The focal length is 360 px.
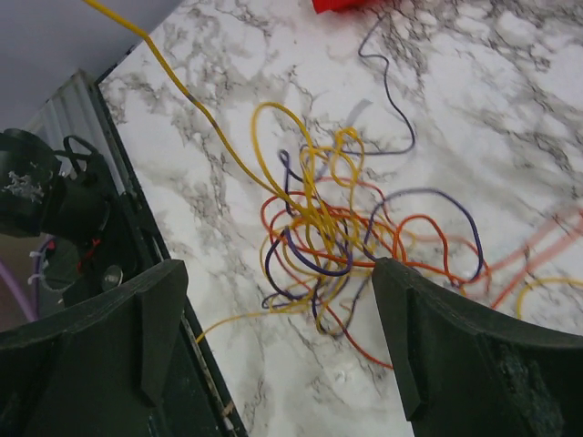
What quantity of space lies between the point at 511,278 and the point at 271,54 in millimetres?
322

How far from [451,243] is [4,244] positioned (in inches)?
22.23

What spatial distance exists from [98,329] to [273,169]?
272 mm

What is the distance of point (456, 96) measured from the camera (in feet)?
0.954

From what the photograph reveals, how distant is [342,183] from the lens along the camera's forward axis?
308 mm

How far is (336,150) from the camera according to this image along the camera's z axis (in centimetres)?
32.1

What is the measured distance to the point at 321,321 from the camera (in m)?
0.278

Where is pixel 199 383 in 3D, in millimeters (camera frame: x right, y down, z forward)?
(-80, 139, 303)

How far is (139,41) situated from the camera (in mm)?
560

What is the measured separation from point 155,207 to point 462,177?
12.12 inches

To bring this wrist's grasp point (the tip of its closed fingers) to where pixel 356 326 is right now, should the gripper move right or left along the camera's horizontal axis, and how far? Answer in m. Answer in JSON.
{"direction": "right", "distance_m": 0.053}

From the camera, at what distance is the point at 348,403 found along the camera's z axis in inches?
9.91

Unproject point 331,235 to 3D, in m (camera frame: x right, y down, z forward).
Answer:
(0.031, 0.012, 0.295)

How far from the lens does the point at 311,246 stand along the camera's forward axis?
0.300m

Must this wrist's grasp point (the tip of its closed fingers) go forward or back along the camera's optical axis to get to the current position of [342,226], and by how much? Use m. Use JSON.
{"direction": "forward", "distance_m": 0.146}

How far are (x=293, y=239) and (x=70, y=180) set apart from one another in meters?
0.253

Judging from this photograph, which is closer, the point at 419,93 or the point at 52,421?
the point at 52,421

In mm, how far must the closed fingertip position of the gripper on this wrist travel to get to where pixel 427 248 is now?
155

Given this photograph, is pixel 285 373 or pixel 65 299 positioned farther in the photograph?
pixel 65 299

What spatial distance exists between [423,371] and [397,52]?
30.9 cm

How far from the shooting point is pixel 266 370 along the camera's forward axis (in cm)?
28.4

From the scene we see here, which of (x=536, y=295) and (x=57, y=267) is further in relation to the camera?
(x=57, y=267)

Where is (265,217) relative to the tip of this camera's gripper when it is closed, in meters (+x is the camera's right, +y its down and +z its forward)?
(-0.020, -0.023, 0.182)

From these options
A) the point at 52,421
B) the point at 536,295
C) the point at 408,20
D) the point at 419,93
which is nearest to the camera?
the point at 52,421

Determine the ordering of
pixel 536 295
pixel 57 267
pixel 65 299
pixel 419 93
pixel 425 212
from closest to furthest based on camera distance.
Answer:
pixel 536 295
pixel 425 212
pixel 419 93
pixel 65 299
pixel 57 267

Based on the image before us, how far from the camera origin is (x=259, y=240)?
0.325 m

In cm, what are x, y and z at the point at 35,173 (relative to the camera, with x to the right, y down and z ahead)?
(-23.3, -4.2, 31.8)
